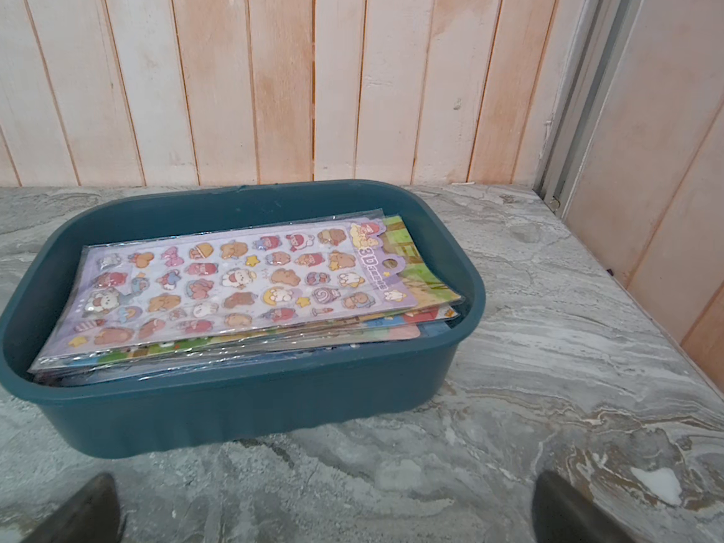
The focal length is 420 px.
How big is the depth gap between the surface at (210, 235) and the box @ (247, 408)? [metres]

0.071 m

How far does the camera sit from the table @ (531, 344)? [metres]

0.301 m

in the picture how much farther away the top sheet @ (208, 292) is than the surface at (397, 358)
[metres]

0.035 m

Taking depth into account, what's the distance between the box @ (247, 408) and the table @ (531, 344)? [metres]

0.197 m

